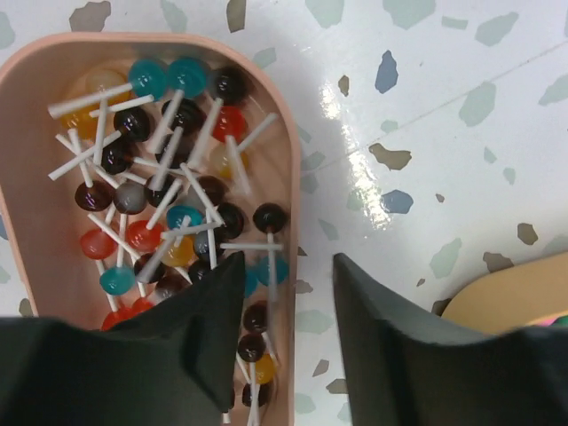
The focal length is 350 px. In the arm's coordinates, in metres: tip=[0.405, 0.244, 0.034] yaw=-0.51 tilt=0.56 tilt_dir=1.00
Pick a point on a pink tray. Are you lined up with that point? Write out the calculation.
Pink tray: pixel (44, 221)
Spot straight below the gripper: (287, 255)
Error right in the picture ≈ -0.095 m
Error up in the picture ≈ 0.020 m
Picture right, in the arm's axes = (cos(yaw), sin(yaw)) = (cos(-0.51), sin(-0.51)) = (0.873, -0.488)
Picture up, in the arm's axes = (-sin(yaw), cos(yaw)) = (0.488, 0.873)
Move = error right * picture right + error up * picture up = -0.095 * (0.873, -0.488) + 0.020 * (0.488, 0.873) = (-0.073, 0.064) m
New position = tip + move = (0.405, 0.244) + (-0.073, 0.064) = (0.332, 0.308) m
Distance to move = sqrt((-0.073)^2 + 0.064^2) = 0.097 m
Lined up (within 0.02 m)? 0.097 >= 0.02, so no
